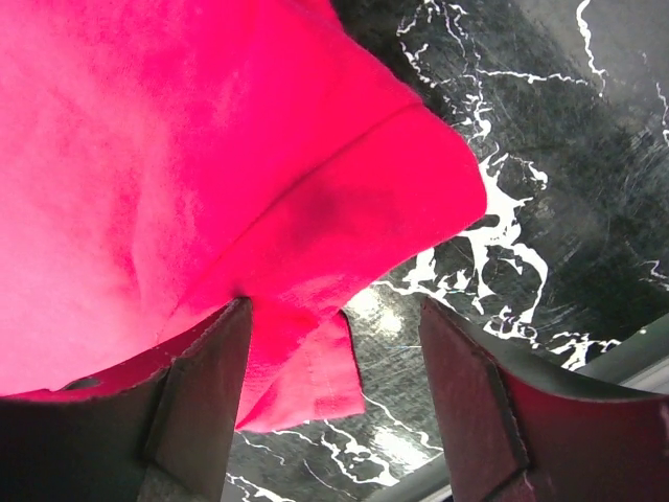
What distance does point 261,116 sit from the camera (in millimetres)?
127

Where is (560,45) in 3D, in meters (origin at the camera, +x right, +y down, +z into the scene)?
(0.071, -0.067, 0.130)

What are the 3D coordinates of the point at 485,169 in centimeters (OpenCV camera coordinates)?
(5.3, -3.1, 14.9)

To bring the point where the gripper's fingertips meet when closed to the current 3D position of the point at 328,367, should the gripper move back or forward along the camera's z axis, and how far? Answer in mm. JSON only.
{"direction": "forward", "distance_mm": 39}

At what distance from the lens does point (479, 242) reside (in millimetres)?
160

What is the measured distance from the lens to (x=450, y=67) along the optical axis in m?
0.135

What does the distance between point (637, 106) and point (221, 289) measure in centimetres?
15.6

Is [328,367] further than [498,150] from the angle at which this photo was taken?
Yes

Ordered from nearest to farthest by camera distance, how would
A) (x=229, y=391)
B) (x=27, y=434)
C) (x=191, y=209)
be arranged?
(x=27, y=434), (x=229, y=391), (x=191, y=209)

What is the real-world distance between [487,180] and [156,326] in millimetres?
142

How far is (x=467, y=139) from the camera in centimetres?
14.5

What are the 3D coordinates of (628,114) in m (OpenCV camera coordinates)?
(0.098, -0.048, 0.137)

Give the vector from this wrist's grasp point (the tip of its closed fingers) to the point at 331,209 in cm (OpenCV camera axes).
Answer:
(0.0, -3.4, -1.6)

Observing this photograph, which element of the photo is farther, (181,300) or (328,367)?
(328,367)

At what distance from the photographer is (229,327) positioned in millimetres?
120

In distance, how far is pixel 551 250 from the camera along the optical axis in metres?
0.160

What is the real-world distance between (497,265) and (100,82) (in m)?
0.158

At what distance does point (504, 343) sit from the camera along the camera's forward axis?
0.100 metres

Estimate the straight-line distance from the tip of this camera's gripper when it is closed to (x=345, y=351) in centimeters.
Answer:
4.4

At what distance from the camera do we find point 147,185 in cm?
14.8

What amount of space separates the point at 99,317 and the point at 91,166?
0.070 metres

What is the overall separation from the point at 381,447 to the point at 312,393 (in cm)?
5.2

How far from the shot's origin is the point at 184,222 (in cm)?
14.5

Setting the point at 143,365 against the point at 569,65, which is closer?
the point at 143,365

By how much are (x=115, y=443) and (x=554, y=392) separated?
68 mm

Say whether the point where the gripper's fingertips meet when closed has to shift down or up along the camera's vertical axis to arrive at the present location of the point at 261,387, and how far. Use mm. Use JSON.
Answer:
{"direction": "down", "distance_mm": 36}

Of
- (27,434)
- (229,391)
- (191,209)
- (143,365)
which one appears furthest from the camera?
(191,209)
